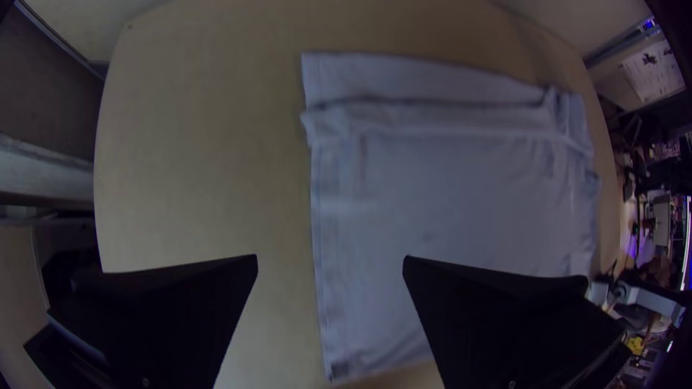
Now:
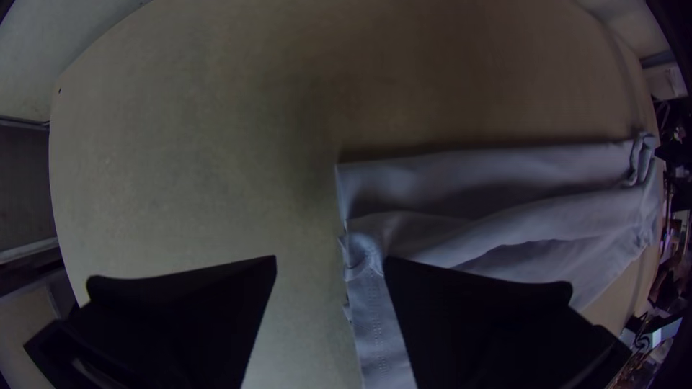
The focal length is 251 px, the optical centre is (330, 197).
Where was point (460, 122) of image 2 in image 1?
[367, 50]
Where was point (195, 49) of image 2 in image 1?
[240, 15]
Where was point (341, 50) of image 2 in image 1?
[311, 21]
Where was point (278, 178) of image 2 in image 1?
[274, 64]
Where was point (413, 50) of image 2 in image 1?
[346, 23]
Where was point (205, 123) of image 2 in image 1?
[242, 43]
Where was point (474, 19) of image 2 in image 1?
[386, 11]
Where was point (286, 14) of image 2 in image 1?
[287, 6]
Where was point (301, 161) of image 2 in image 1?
[286, 59]
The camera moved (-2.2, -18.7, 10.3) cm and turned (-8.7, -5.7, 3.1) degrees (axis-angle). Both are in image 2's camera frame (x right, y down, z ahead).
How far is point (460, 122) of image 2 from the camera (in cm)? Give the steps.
In image 1: (367, 50)
Lens distortion: too large to triangulate
Estimated depth ≈ 14.2 cm
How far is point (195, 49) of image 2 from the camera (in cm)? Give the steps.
In image 1: (240, 15)
Lens distortion: too large to triangulate
Estimated depth ≈ 13.6 cm
